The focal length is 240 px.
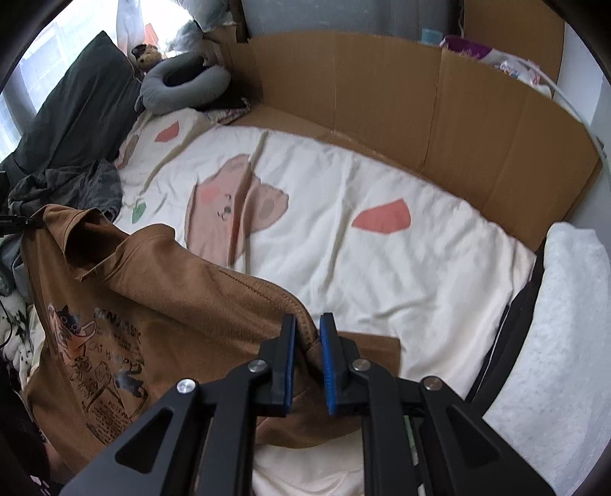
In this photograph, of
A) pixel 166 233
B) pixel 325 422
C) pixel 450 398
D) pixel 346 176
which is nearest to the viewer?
pixel 450 398

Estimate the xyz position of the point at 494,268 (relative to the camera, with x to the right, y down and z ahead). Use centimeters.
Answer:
(23.4, 1.4, 22.7)

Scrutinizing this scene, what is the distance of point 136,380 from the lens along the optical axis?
0.428 ft

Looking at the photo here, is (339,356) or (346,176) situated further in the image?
(346,176)

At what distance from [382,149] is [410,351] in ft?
1.140

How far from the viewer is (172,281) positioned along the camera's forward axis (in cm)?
12.8

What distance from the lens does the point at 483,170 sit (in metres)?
0.249

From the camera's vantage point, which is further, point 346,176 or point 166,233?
point 346,176

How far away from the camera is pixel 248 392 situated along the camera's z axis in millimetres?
63

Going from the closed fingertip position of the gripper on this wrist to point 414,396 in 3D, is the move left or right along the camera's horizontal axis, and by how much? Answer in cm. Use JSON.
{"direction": "right", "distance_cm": 3.5}

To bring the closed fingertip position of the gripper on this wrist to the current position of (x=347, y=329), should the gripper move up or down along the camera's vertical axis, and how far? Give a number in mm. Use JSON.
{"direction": "down", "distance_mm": 37}

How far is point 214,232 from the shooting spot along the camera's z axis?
0.317 m

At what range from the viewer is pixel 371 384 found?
6.6 cm

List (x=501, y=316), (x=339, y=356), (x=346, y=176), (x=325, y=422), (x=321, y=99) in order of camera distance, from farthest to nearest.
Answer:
(x=321, y=99)
(x=346, y=176)
(x=501, y=316)
(x=325, y=422)
(x=339, y=356)

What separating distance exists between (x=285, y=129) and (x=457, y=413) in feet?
1.829

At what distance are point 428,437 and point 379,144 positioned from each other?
44.0 centimetres

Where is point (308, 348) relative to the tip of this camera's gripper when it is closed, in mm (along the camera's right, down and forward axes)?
(-1, 8, -21)

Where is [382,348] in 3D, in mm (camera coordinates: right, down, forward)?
(73, 91, 213)

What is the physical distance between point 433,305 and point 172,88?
2.531ft

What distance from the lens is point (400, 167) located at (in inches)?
14.71

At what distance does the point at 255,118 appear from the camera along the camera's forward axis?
0.542 m

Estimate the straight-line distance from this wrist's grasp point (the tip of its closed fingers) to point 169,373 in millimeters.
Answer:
110

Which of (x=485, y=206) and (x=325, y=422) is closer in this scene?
(x=325, y=422)

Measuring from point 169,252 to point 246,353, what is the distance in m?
0.084

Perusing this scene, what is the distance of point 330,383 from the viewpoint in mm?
72

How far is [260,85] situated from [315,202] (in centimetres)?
48.2

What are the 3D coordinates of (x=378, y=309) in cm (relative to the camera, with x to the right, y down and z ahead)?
(7.4, 5.5, 23.6)
